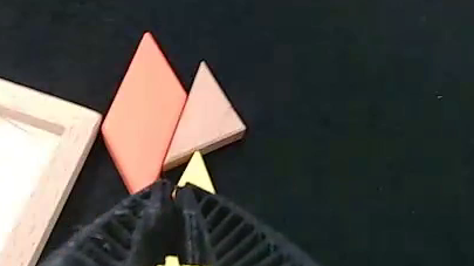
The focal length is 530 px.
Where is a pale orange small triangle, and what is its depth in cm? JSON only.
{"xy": [211, 124], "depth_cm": 19.0}
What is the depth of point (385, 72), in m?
0.228
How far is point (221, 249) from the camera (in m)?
0.107
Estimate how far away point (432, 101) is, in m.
0.225
